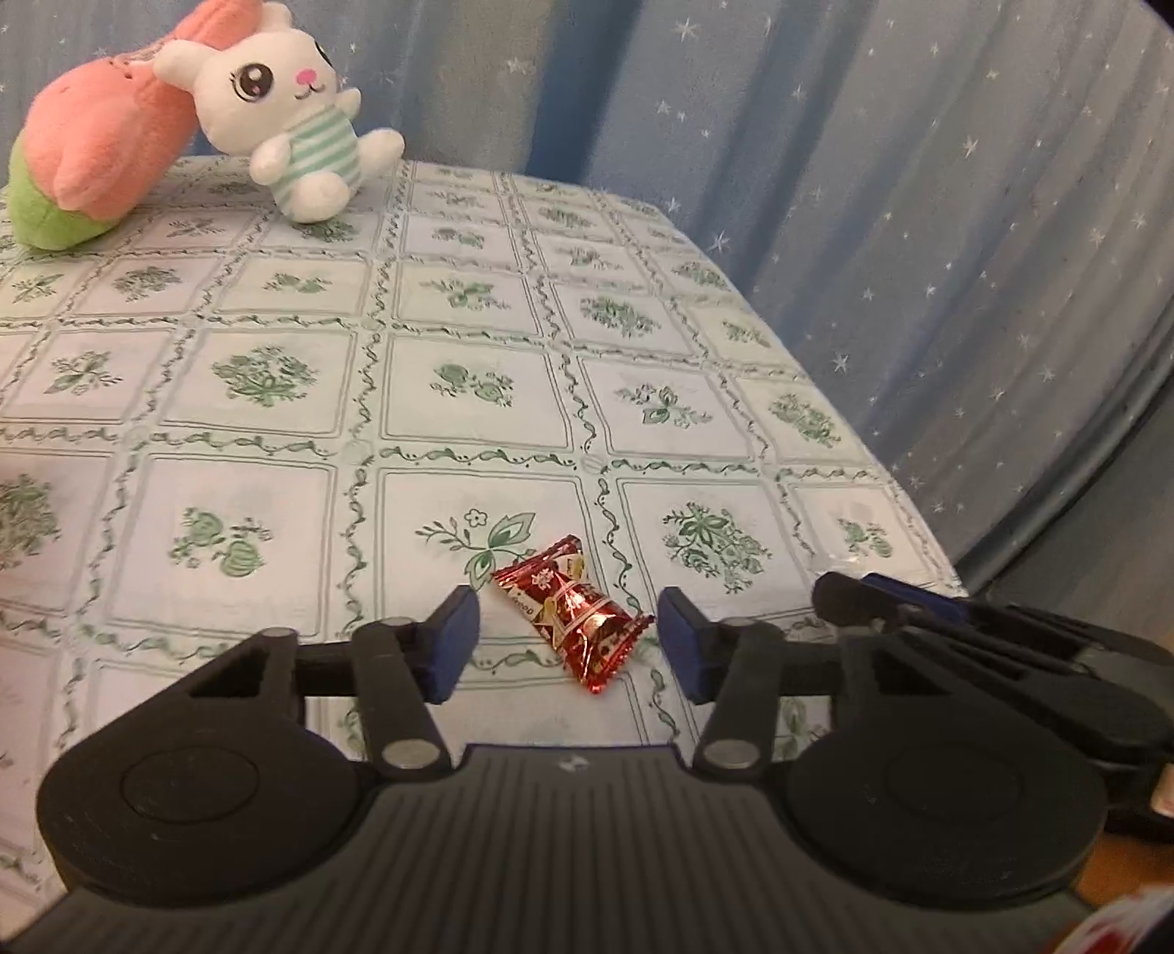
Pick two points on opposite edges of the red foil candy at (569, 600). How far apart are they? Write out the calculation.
Real size ≈ 4.8 cm
Opposite edges: (529, 558), (625, 659)
Apparent size = √((625 - 529)² + (659 - 558)²) = 139 px
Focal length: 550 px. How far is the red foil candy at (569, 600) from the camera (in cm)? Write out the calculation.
Depth = focal length · real size / apparent size = 550 · 4.8 / 139 = 19.0 cm
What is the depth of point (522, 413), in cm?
25.0
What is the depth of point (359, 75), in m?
0.484
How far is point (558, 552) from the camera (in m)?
0.195
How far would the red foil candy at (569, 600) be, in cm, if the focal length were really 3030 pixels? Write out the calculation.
Depth = focal length · real size / apparent size = 3030 · 4.8 / 139 = 104.6 cm
